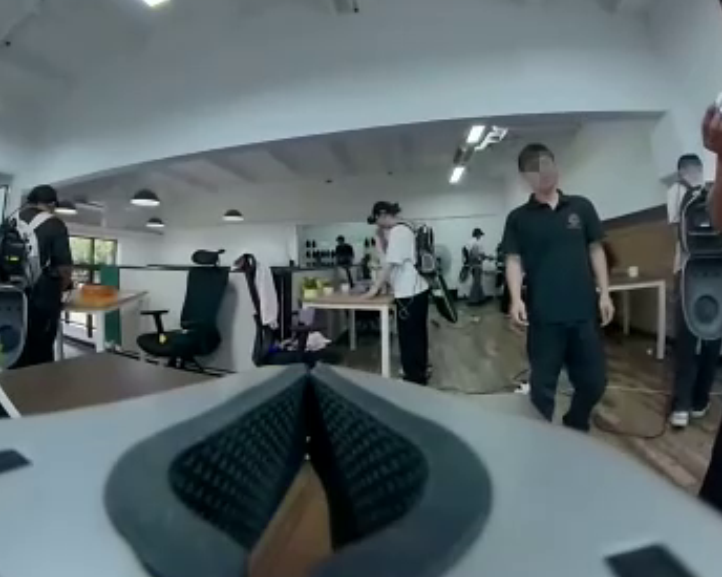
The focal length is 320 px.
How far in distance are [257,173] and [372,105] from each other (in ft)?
11.30

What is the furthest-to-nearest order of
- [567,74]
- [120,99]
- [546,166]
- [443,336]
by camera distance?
1. [443,336]
2. [120,99]
3. [567,74]
4. [546,166]

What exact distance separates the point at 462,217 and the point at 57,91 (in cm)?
698.3

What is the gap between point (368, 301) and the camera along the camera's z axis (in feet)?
8.80

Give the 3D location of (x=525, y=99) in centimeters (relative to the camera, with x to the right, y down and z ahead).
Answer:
(138.1, -142.3, 213.0)

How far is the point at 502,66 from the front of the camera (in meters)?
2.12

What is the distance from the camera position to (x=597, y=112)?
2.06 metres

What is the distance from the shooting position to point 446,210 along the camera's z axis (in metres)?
5.34

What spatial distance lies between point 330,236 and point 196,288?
3469 mm

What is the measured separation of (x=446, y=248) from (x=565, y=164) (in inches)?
91.45

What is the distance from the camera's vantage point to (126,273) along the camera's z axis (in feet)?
8.82

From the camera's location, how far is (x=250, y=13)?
224.6 cm

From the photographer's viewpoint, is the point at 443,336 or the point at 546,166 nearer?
the point at 546,166

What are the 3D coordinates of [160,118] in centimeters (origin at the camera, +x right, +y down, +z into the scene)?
(-214.5, -174.9, 261.8)

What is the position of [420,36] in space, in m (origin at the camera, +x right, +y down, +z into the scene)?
(0.598, -2.117, 2.174)

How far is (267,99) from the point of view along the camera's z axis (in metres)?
2.44

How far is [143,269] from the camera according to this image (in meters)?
2.65

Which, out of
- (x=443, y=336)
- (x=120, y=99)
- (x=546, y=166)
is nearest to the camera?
(x=546, y=166)

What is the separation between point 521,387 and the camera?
8.468ft

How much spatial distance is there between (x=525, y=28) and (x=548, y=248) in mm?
2117

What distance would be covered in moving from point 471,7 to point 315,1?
1.48 metres

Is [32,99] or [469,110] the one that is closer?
[469,110]

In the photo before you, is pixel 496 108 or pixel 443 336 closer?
pixel 496 108
